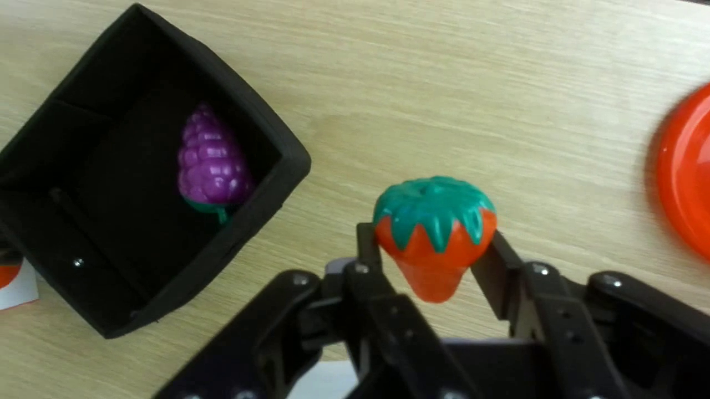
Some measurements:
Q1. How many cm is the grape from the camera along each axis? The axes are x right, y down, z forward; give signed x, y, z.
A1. -9.0, -2.8, 25.8

